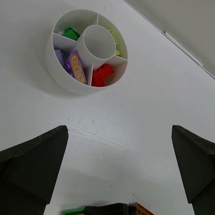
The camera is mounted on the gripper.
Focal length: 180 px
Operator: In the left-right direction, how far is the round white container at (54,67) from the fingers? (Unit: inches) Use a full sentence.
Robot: Compared with the fingertips, the round white container at (54,67) sits off to the side by 4 inches left.
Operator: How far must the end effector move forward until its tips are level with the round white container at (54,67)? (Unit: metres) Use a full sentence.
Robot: In the pointing direction, the distance still to close between the jaws and the round white container at (54,67) is 0.16 metres.
